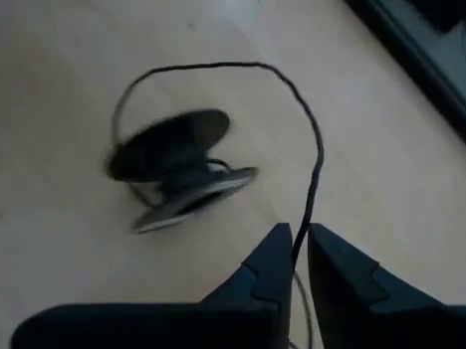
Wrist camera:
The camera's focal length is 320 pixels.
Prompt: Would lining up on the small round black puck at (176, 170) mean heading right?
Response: No.

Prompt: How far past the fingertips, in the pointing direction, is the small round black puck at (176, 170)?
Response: 5.1 cm.

